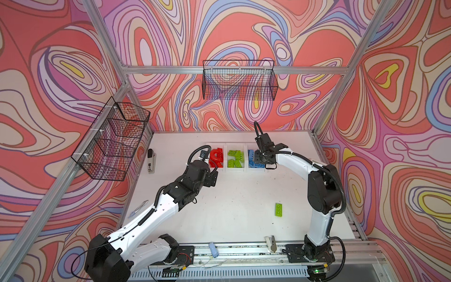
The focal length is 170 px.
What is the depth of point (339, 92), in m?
1.021
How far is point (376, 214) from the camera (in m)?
0.776
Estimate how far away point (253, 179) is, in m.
0.999
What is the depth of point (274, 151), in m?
0.686
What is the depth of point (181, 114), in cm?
117.5
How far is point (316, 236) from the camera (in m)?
0.626
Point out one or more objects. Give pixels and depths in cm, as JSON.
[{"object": "white black remote device", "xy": [151, 156], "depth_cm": 104.0}, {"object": "beige clip on rail", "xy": [271, 246], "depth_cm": 75.2}]
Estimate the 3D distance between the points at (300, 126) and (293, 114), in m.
0.147
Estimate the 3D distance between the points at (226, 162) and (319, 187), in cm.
55.0
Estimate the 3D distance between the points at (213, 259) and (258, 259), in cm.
19.1
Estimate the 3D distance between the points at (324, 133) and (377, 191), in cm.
52.5
